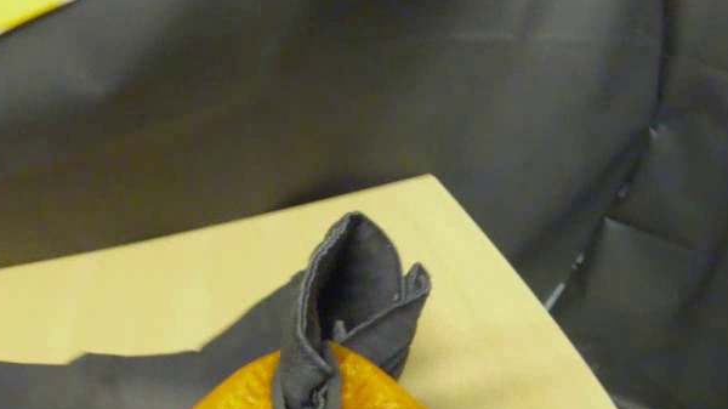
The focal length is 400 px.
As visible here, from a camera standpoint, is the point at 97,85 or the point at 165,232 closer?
the point at 97,85

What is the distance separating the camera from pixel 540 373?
278mm

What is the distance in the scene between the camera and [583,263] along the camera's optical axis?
0.714 meters

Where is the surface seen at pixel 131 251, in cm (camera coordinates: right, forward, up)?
(-31.2, 46.3, -7.7)

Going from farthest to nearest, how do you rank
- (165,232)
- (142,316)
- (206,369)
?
1. (165,232)
2. (142,316)
3. (206,369)

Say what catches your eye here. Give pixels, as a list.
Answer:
- jeans (9,407)

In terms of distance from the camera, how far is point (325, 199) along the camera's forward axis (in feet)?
1.742

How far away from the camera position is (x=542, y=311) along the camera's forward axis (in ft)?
1.086

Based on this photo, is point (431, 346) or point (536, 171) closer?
point (431, 346)

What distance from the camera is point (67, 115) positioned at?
334 mm

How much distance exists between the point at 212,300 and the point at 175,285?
0.061 metres

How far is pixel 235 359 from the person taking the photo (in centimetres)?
30.8

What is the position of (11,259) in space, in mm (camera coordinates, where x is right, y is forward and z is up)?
(-545, 427, -107)

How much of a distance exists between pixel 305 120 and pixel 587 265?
641mm

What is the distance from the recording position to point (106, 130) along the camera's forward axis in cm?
36.5

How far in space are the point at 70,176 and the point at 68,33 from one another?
0.667ft

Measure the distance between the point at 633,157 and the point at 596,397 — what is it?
1.665 feet

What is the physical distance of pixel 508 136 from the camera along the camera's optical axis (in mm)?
537
